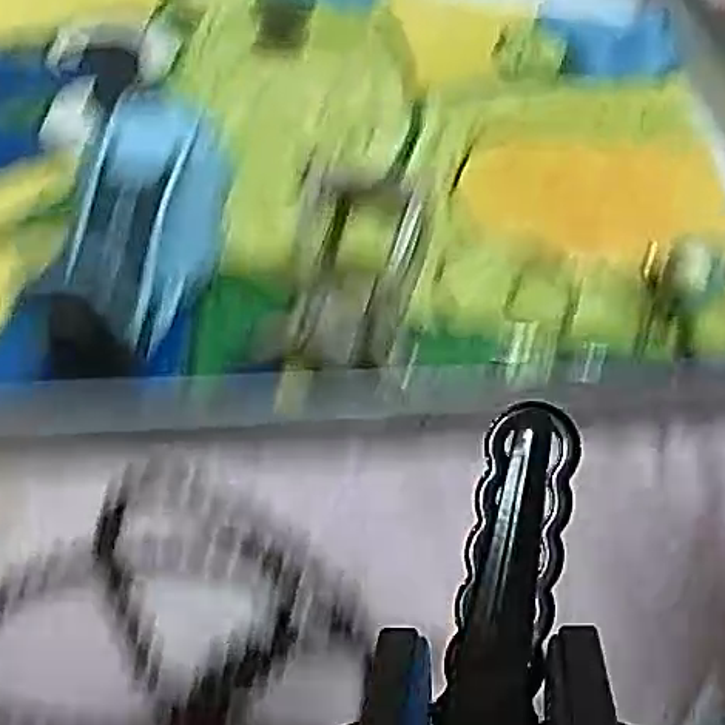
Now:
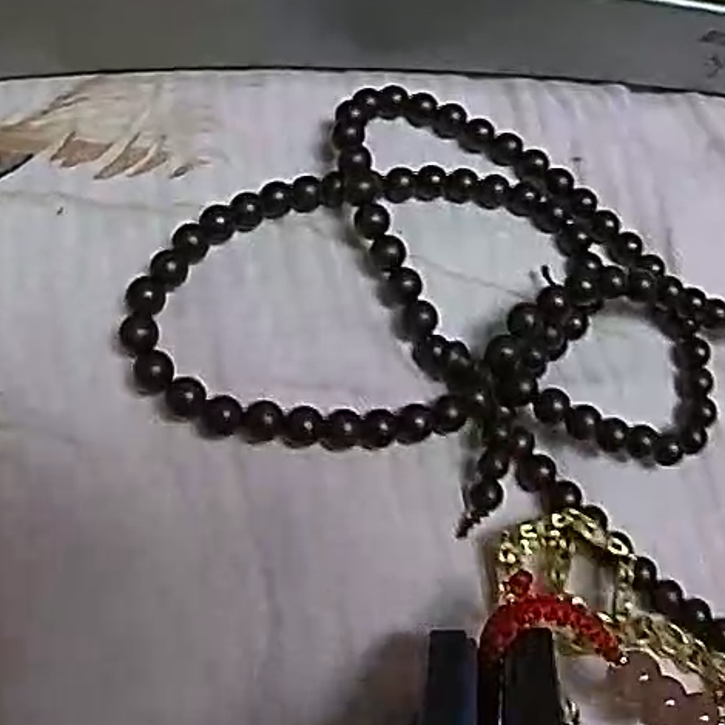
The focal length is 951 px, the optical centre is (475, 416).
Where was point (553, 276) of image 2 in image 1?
[267, 625]
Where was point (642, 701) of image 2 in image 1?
out of view
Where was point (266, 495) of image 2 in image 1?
out of view
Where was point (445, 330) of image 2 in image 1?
[176, 672]
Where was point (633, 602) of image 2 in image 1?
out of view
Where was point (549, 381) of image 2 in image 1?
[256, 707]
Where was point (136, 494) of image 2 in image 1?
out of view
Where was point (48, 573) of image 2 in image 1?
out of view
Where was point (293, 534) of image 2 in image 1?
out of view
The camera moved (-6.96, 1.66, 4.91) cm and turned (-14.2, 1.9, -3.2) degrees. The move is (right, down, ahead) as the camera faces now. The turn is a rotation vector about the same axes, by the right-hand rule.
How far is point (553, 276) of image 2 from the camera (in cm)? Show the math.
Match in image 1: (267, 625)
Lens distortion: too large to triangulate
Depth ~ 16.5 cm
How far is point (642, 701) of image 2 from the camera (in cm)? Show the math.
Match in image 1: out of view, so can't triangulate
Depth ~ 14.2 cm
